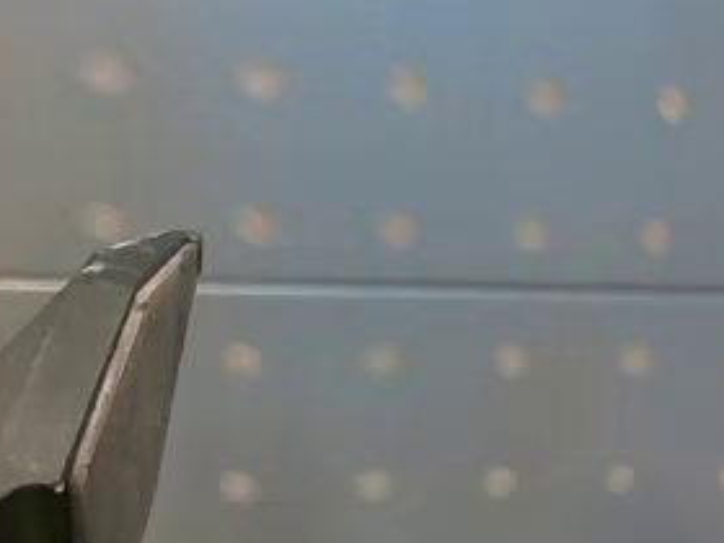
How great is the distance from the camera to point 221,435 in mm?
193

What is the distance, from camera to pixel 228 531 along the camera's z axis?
0.648 feet

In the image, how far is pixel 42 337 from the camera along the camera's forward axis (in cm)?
10.0

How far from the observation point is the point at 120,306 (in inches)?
4.14

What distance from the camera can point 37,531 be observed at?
0.084 meters
